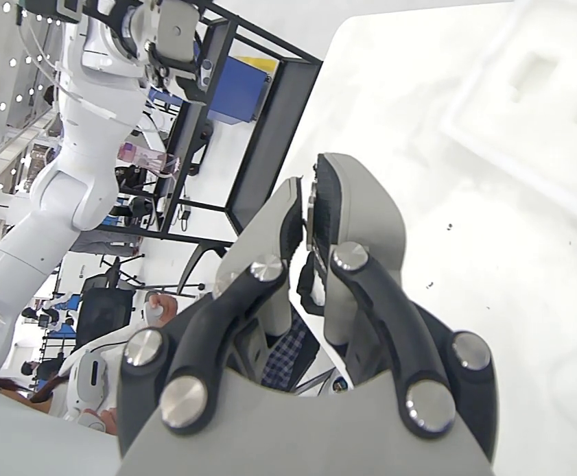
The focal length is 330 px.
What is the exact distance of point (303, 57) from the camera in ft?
3.499

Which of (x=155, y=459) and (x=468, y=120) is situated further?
(x=468, y=120)

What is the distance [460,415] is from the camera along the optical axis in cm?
6.4

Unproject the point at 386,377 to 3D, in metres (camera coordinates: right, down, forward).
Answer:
(0.019, 0.028, 0.068)

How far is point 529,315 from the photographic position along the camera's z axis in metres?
0.335

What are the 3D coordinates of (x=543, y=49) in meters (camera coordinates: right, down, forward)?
(0.284, -0.205, 0.298)

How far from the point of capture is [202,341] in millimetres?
73

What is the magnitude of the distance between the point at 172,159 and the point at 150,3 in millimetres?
1039

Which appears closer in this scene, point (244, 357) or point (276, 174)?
point (244, 357)

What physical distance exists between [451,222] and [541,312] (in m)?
0.145

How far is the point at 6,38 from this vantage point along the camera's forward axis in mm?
4904

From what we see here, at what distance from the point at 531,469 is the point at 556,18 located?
1.558ft

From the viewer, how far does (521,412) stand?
33.6 cm

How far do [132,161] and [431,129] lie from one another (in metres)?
1.072

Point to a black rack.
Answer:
[248, 117]

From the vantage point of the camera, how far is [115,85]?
1.373ft

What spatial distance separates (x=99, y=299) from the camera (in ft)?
8.755

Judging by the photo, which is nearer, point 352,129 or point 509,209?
point 509,209
